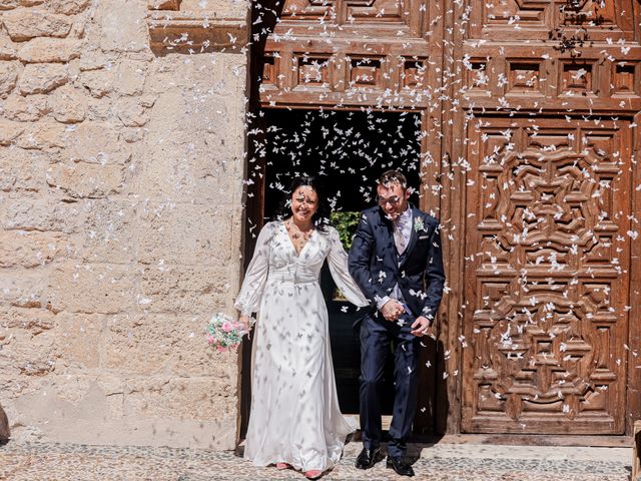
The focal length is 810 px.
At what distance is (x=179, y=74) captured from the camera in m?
5.18

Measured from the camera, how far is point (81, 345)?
5121 mm

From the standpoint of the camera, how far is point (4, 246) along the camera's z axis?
517 centimetres

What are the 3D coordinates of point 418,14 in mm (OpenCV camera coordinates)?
(662, -1531, 5512)

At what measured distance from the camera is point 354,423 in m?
5.31

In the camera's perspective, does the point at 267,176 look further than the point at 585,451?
Yes

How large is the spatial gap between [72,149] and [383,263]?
210 centimetres

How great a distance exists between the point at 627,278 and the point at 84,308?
11.7 ft

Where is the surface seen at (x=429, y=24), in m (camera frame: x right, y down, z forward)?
(0.73, -1.46, 5.49)

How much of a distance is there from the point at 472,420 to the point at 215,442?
1.72m

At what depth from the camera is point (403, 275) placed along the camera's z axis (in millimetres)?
4918

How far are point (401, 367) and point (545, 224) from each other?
1.45 m

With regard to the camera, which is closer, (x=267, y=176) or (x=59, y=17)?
(x=59, y=17)

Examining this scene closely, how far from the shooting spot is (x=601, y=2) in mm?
5500

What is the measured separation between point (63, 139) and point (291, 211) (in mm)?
1529

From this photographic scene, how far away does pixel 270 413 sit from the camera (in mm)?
4871

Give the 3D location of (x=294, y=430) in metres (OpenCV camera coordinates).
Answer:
(-0.15, 1.12, 4.79)

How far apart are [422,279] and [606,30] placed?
2160mm

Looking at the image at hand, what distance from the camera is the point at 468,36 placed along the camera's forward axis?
549 cm

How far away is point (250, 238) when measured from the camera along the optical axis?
5.50 metres
